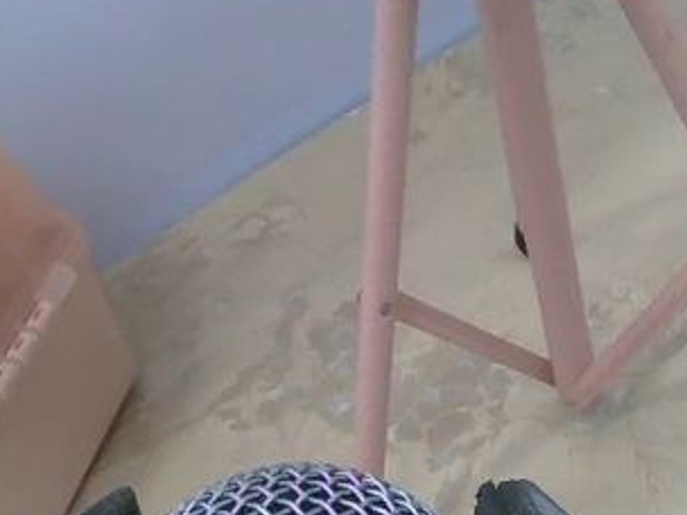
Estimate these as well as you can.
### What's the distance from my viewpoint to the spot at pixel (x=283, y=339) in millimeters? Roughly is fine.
580 millimeters

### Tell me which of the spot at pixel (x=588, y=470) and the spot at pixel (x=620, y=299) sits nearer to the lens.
The spot at pixel (x=588, y=470)

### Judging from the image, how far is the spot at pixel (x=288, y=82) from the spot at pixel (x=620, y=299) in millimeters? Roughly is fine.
328 millimeters

